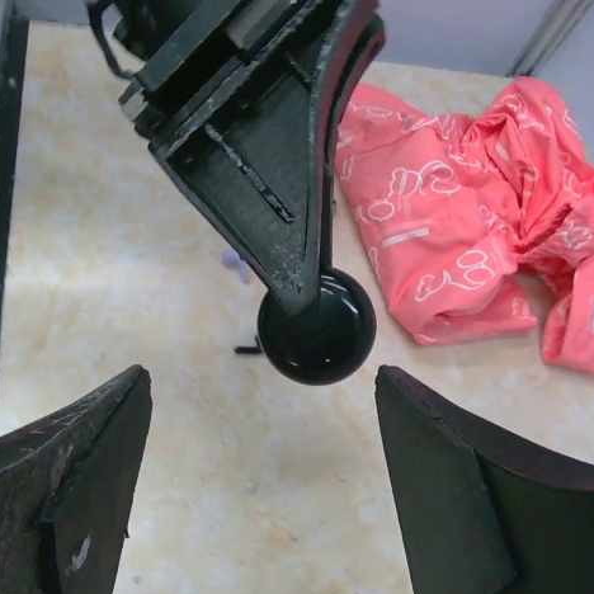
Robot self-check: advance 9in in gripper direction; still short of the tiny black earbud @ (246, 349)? No
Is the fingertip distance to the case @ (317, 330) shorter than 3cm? No
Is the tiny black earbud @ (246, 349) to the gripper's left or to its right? left
